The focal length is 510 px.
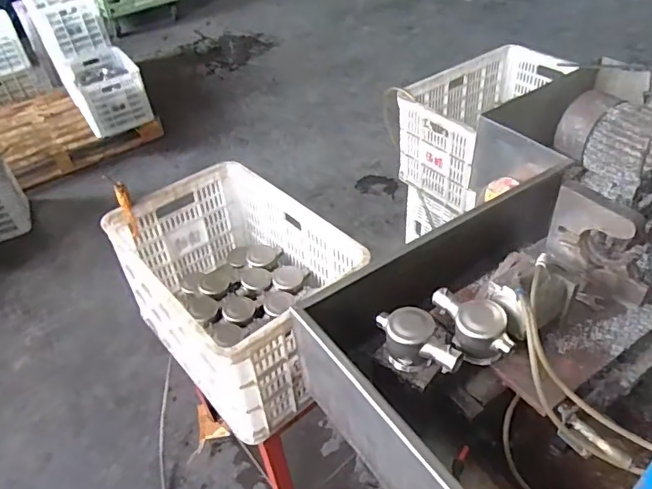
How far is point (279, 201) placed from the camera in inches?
46.89

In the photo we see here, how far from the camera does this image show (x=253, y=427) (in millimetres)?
996

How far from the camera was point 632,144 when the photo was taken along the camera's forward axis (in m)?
0.984

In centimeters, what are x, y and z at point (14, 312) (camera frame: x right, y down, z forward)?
(-145.2, 31.8, 238.0)

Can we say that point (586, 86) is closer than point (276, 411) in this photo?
No

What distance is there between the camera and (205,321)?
107.1cm

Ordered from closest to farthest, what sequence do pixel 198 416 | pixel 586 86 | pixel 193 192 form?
pixel 193 192, pixel 586 86, pixel 198 416

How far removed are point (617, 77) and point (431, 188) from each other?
1.959 ft

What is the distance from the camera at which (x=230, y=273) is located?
1.210 meters

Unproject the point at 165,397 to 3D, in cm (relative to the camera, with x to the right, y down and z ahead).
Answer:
(-54.3, 51.7, 172.7)

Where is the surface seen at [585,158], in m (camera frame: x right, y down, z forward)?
(0.542, -0.178, 1.064)

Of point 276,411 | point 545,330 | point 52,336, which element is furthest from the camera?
point 52,336

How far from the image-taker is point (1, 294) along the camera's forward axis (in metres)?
2.487

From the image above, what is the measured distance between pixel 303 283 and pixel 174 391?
841 millimetres

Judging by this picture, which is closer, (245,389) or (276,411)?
(245,389)

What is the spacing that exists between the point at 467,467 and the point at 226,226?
87.1 cm

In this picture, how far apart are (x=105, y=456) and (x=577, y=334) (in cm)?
150.6

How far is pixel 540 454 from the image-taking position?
33.14 inches

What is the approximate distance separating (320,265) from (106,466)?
1.065 meters

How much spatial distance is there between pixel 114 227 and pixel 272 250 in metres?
0.367

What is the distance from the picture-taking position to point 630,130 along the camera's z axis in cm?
98.8

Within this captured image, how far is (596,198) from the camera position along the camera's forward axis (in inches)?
32.16

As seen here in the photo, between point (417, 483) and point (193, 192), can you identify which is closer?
point (417, 483)
